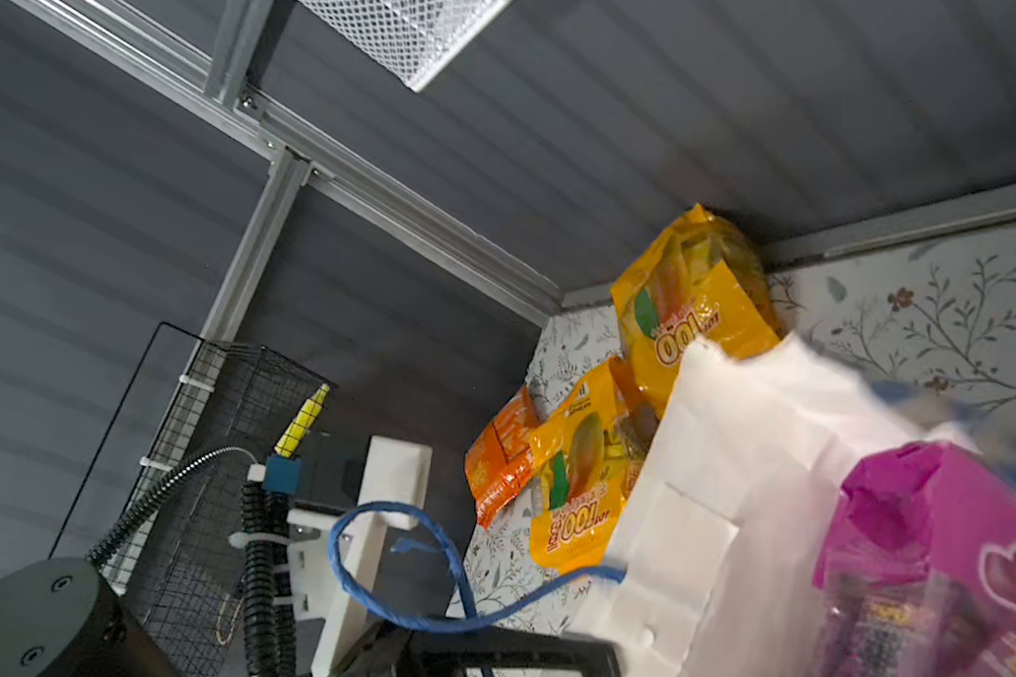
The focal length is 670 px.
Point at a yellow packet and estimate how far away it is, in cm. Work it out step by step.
Pixel: (691, 290)
Opposite edges: (622, 342), (760, 261)
Apparent size = sqrt((760 - 622)^2 + (342 - 261)^2) = 160 px
Real size ≈ 14.1 cm
Depth = focal length * real size / apparent size = 670 * 14.1 / 160 = 59.0 cm
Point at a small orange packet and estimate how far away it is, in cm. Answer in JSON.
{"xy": [501, 470], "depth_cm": 79.4}
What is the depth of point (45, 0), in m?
0.638
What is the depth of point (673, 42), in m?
0.459
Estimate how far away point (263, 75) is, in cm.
69.2
